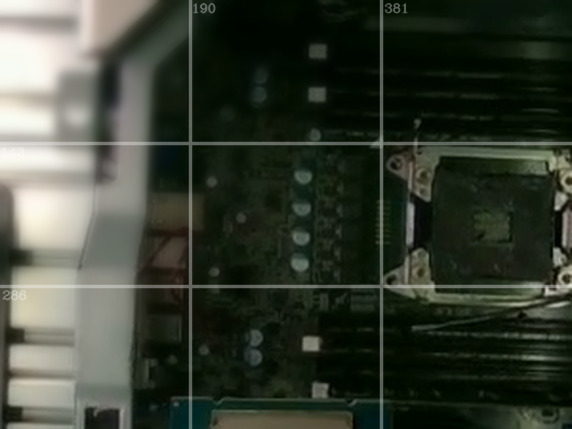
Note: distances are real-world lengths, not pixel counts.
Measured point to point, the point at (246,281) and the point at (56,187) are 0.11 metres apart.
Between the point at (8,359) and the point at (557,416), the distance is 0.27 metres.
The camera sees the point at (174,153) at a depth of 0.36 metres.
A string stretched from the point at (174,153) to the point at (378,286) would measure 0.12 metres.
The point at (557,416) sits 0.37 metres from the camera.
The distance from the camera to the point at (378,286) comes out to 0.37 metres.
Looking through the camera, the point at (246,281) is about 0.36 metres away.
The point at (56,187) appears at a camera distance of 0.38 metres.
